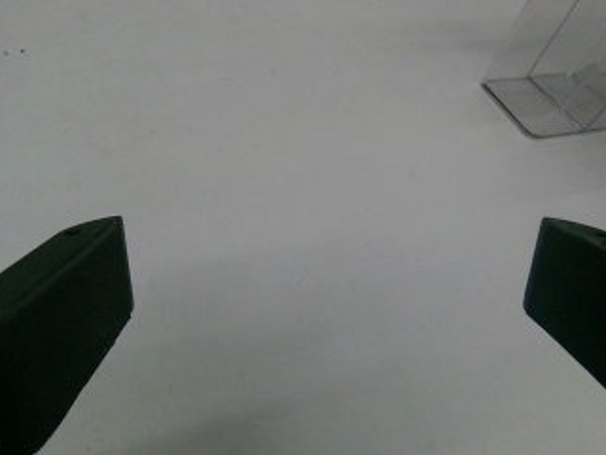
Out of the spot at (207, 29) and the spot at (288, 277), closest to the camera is the spot at (288, 277).
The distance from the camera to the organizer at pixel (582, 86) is 23.9 cm.
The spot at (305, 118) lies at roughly 23.2 cm from the camera.
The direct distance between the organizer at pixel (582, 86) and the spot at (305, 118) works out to 16.3 cm.
